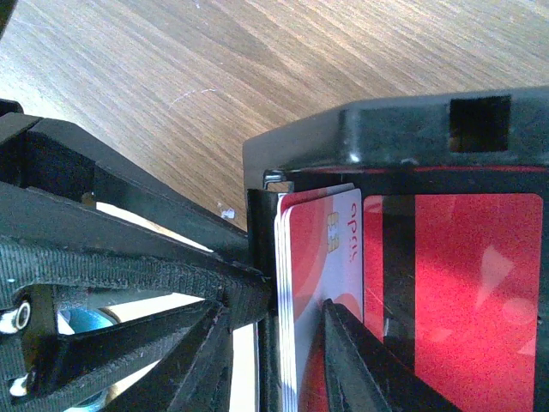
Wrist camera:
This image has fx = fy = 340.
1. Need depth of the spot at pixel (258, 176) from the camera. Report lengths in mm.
95 mm.
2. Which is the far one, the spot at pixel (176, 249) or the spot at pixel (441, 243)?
The spot at pixel (441, 243).
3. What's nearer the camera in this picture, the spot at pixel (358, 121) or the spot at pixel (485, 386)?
The spot at pixel (358, 121).
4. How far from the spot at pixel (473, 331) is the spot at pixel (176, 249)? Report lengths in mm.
101 mm.
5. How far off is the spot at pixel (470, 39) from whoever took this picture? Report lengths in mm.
107 mm.
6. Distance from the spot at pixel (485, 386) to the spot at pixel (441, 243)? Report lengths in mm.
52 mm.
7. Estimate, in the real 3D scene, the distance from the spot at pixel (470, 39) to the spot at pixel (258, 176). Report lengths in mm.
82 mm.
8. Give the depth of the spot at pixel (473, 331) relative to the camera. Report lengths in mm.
112 mm.
